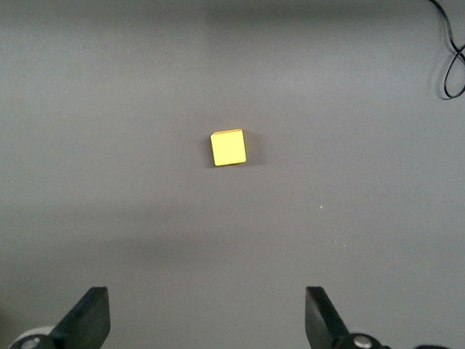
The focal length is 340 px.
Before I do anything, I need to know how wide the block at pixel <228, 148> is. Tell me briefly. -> Maybe 2.3 inches.
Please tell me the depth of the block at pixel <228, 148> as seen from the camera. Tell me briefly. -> Somewhere near 21.1 inches.
